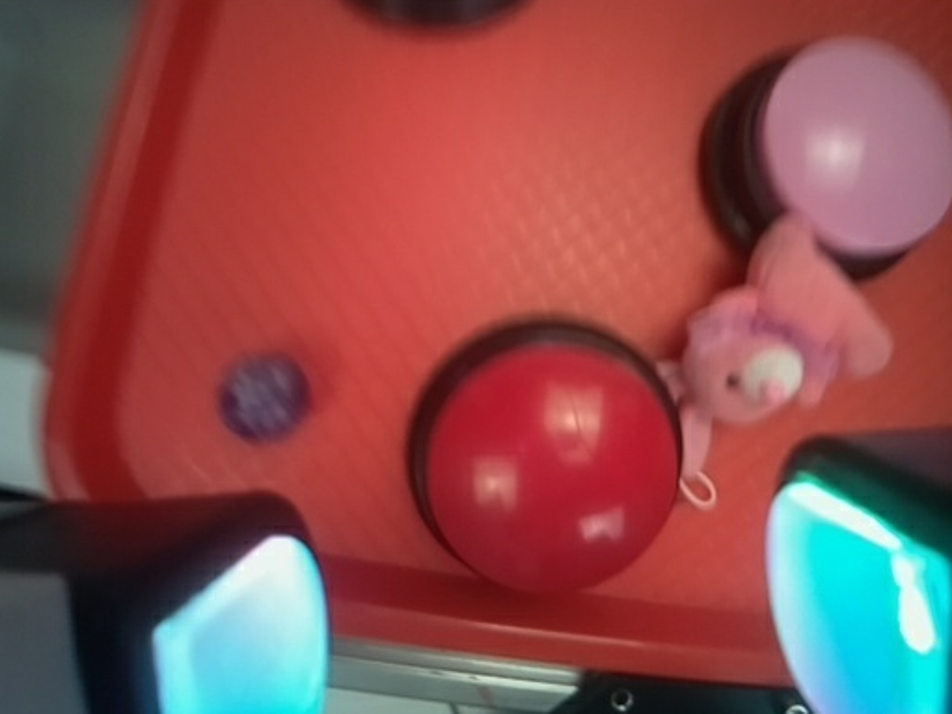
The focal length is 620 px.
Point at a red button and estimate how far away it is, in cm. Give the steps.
Location: (548, 461)
Edges: (544, 319), (544, 591)
Apparent size = 591 − 319 = 272 px
Physical size ≈ 7.5 cm
Distance = focal length × physical size ÷ apparent size = 620 × 7.5 ÷ 272 = 17.1 cm
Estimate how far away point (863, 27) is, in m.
0.226
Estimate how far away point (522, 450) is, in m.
0.159
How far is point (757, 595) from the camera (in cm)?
20.9
